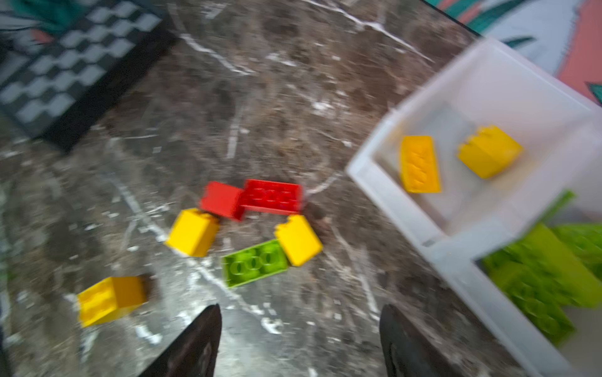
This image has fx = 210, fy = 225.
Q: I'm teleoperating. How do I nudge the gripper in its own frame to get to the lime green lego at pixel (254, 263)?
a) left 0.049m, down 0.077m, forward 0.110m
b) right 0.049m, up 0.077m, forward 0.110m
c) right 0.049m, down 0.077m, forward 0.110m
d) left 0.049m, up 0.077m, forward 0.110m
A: a
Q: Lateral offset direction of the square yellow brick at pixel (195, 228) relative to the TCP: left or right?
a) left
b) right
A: a
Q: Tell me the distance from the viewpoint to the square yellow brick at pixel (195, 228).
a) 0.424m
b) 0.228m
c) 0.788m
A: b
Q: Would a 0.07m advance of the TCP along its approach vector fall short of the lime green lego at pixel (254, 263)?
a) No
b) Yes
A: b
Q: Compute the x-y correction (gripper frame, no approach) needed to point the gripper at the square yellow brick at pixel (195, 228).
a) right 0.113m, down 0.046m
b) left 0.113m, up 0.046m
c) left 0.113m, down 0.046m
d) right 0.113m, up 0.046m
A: c
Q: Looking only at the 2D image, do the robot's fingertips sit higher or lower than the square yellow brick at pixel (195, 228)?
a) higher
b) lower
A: b
